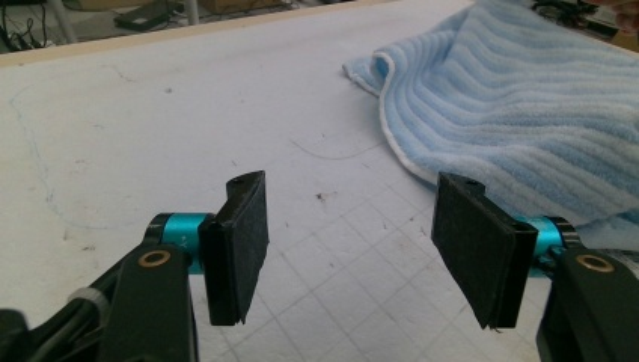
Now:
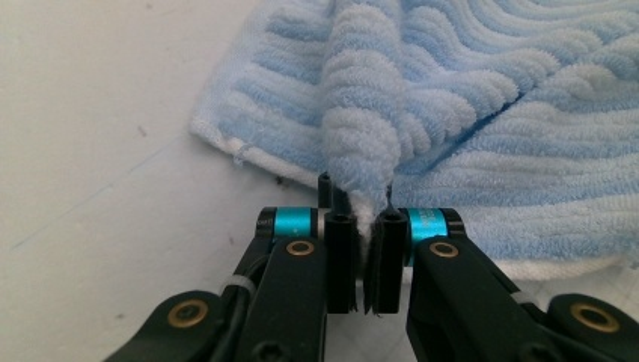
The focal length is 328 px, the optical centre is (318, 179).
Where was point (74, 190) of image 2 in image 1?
[190, 189]
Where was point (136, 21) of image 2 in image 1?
[233, 109]
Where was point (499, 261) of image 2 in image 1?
hidden
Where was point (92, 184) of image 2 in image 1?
[201, 187]
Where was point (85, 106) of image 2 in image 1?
[199, 148]
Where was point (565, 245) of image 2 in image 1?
hidden
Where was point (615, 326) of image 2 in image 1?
on the gripper
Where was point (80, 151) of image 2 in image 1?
[195, 170]
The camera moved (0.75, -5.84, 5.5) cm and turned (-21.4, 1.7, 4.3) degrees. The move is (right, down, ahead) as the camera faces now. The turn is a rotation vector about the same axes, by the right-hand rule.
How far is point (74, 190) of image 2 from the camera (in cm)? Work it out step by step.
In image 1: (190, 189)
Lens distortion: small
Without the rotation = (190, 189) rotated by (21.4, -1.7, -4.3) degrees = (167, 72)
Disparity in y = 72 - 190 = -118 px
Pixels from centre = 72 - 179 = -107 px
Depth = (focal length * move down - pixels from centre * move ahead) / disparity = (328 * (-5.84) - (-107) * 5.5) / (-118) = (-1915.52 - (-588.5)) / (-118) = -1327.02 / (-118) = 11.2 cm
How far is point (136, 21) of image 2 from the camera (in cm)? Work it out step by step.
In image 1: (233, 109)
Lens distortion: small
Without the rotation = (233, 109) rotated by (21.4, -1.7, -4.3) degrees = (196, -30)
Disparity in x = 196 - 136 = 60 px
Pixels from centre = 196 - 318 = -122 px
Depth = (focal length * move right - pixels from centre * move ahead) / disparity = (328 * 0.75 - (-122) * 5.5) / 60 = (246 - (-671)) / 60 = 917 / 60 = 15.3 cm
